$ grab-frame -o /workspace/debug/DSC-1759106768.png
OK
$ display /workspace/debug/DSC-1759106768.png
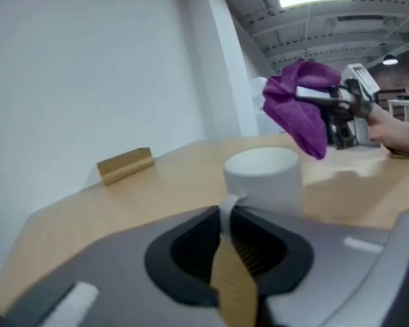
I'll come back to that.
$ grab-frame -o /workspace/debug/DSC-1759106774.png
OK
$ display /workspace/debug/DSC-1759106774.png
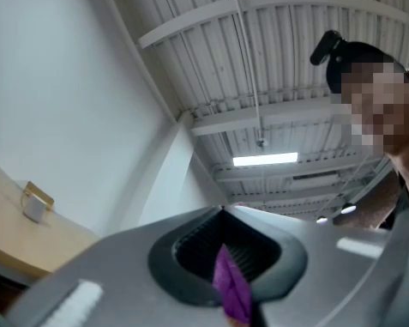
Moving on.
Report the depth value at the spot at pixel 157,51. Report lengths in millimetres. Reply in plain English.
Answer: The spot at pixel 157,51 sits about 1443 mm away.
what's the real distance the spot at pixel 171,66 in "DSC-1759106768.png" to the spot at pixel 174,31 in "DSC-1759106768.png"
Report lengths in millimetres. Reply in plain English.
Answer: approx 348 mm
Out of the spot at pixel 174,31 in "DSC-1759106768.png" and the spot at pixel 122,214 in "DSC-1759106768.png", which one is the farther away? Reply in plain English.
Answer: the spot at pixel 174,31 in "DSC-1759106768.png"
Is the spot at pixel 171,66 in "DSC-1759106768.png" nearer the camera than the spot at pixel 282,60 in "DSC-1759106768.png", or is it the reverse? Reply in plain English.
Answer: Going with the spot at pixel 171,66 in "DSC-1759106768.png".
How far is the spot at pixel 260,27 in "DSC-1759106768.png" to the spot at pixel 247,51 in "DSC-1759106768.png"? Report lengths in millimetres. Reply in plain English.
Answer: That's roughly 819 mm.
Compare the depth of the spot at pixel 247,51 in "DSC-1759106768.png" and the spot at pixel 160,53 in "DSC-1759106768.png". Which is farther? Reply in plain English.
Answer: Farther: the spot at pixel 247,51 in "DSC-1759106768.png"
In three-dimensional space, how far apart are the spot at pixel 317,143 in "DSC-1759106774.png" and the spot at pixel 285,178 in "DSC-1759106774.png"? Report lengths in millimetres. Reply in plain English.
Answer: About 1495 mm, straight-line.
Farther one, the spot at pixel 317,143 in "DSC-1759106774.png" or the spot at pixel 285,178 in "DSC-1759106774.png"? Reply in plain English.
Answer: The spot at pixel 285,178 in "DSC-1759106774.png" lies farther out.
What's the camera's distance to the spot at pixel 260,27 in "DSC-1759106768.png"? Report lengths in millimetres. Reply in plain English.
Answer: 1744 mm or so.
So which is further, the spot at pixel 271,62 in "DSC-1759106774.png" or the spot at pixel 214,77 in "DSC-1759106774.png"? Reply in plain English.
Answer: The spot at pixel 214,77 in "DSC-1759106774.png", by depth.
